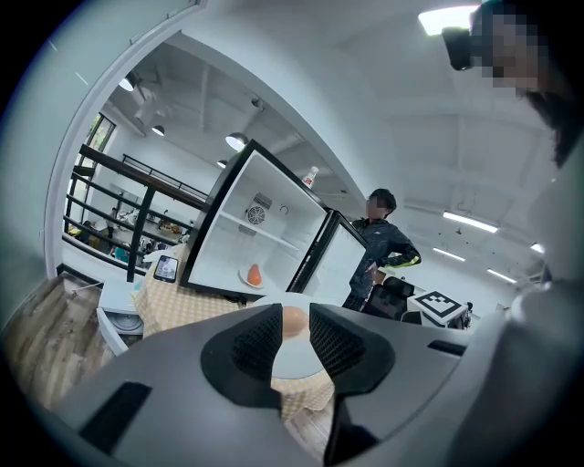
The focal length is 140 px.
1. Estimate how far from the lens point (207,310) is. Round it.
about 0.34 m
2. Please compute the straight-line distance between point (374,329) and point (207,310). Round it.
about 0.45 m
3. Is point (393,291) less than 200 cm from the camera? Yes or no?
yes
